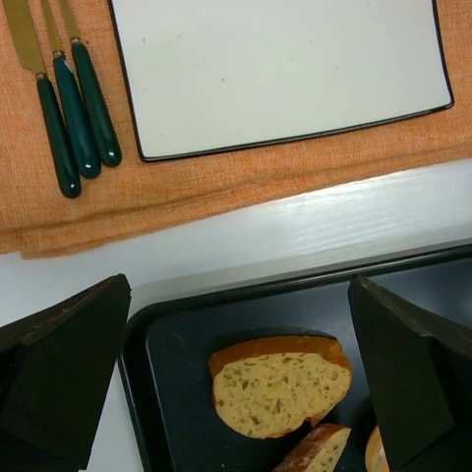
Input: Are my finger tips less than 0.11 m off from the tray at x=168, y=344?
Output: No
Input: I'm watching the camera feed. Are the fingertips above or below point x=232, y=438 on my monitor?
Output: Above
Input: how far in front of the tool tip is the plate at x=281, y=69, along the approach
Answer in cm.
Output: 17.5 cm
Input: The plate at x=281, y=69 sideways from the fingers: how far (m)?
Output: Right: 0.026 m
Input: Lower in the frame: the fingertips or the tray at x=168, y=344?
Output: The tray at x=168, y=344
